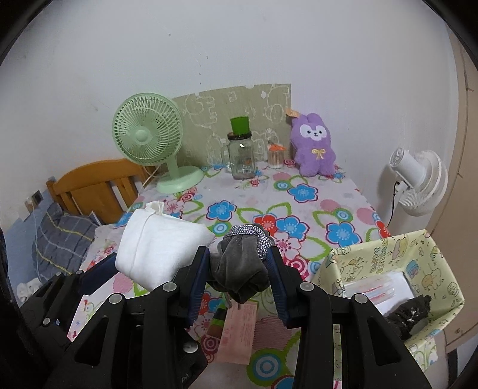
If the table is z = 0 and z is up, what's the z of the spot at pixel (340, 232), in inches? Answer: 0
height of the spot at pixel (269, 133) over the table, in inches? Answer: 4
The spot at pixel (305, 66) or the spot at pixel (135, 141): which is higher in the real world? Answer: spot at pixel (305, 66)
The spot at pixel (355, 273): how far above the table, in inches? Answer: 2
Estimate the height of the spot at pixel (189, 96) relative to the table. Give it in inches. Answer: 11
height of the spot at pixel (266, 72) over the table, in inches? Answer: 13
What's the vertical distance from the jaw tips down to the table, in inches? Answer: 7
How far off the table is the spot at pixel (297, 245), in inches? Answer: 0
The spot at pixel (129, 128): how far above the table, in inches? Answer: 10
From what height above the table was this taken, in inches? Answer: 11
